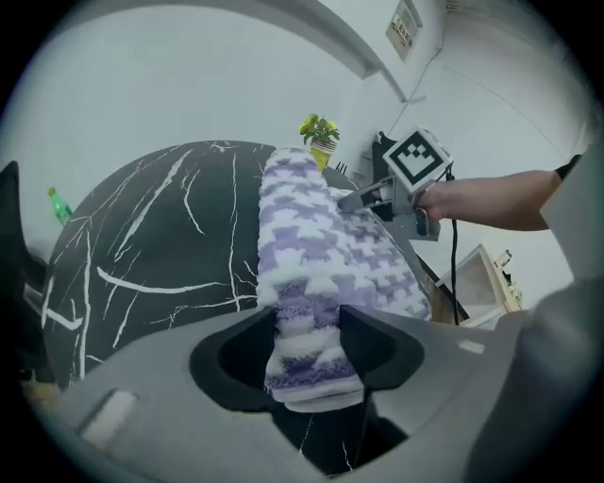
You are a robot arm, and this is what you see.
Input: Estimate how far from the lens pixel (413, 214) is. Answer in cm. A rough figure will do.
Output: 19 centimeters
Input: Estimate how far from the lens pixel (285, 323) is. Answer in cm. A rough figure will do.
Output: 9 centimeters
Input: Estimate how far from the lens pixel (224, 296) is. Answer in cm. A rough figure will do.
Output: 13 centimeters
Input: Estimate how far from the lens pixel (356, 341) is. Answer in cm. A rough figure will do.
Output: 7 centimeters
Input: Estimate how far from the lens pixel (274, 326) is. Answer in cm. A rough figure will do.
Output: 9 centimeters
Input: Estimate how far from the lens pixel (320, 325) is. Answer in cm. A rough figure will do.
Output: 9 centimeters
Input: Find the depth of pixel (338, 157). Answer in cm. A rough figure will do.
Output: 123 centimeters
